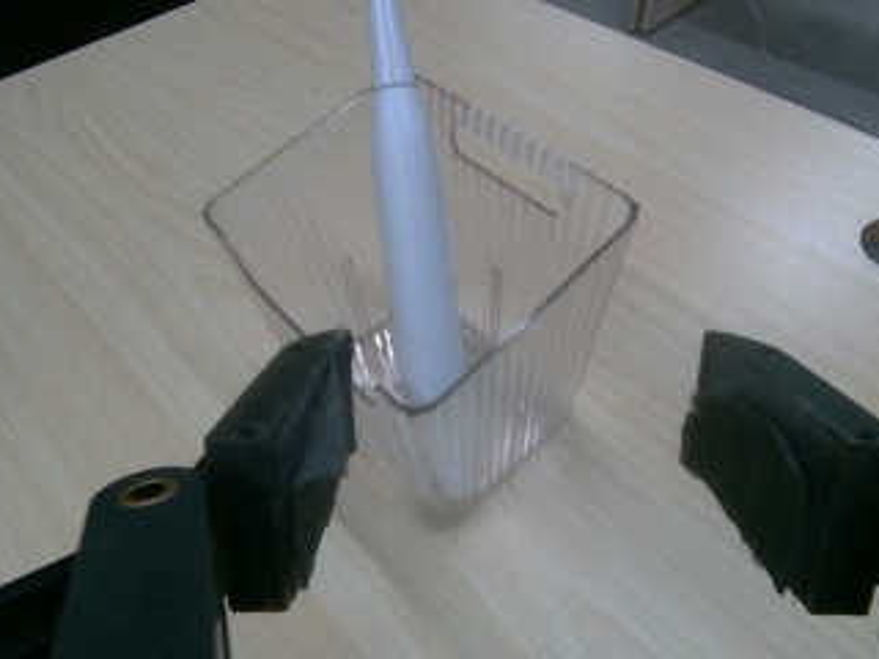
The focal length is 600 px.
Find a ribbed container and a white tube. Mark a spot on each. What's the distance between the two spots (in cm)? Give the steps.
Ribbed container: at (539, 221), depth ≈ 21.0 cm
White tube: at (410, 199), depth ≈ 20.6 cm
Gap in the image plane ≈ 4.5 cm
Depth gap = 21.0 − 20.6 = 0.4 cm
Straight-line distance = √(gap in the image plane² + depth gap²) = √(4.5² + 0.4²) = 4.5 cm
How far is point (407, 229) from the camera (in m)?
0.21
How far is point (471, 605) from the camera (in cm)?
21.9
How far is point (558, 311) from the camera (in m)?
0.17
